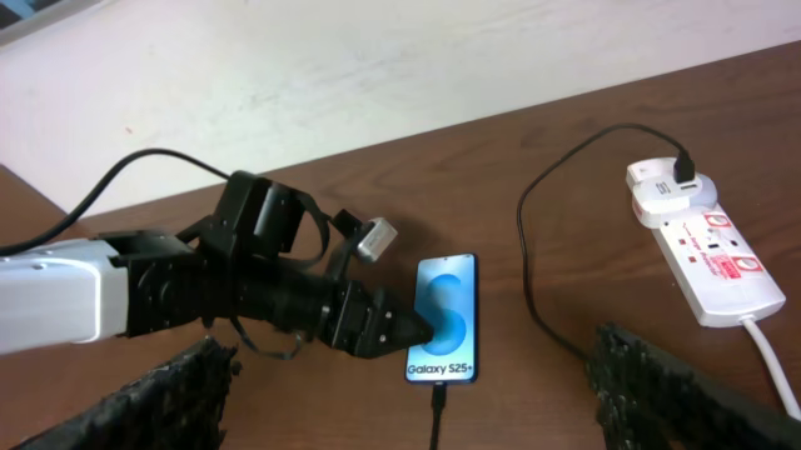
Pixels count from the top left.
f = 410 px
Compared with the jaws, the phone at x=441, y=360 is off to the right.
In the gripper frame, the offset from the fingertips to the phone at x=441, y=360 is 1.7 inches to the right, 9.0 inches down and 9.8 inches forward.
